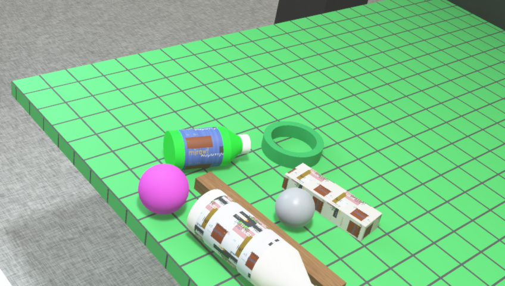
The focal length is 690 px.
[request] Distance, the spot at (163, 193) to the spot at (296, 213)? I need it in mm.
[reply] 183
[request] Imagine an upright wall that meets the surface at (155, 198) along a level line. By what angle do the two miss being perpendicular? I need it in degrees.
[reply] 76
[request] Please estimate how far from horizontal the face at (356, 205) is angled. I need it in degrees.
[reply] 0
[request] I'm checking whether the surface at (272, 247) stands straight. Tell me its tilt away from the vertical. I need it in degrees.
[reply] 79
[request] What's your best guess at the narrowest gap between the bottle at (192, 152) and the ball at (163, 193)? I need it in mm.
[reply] 34
